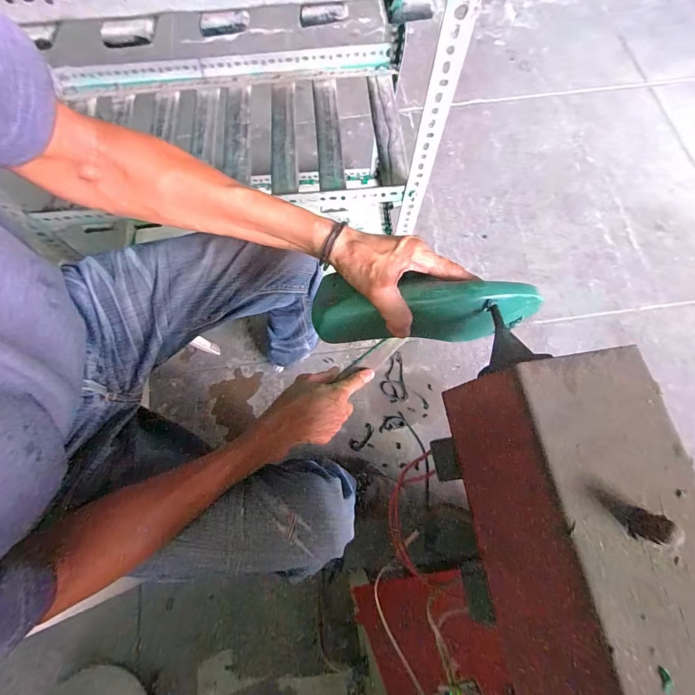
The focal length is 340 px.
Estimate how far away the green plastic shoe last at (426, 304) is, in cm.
34.2
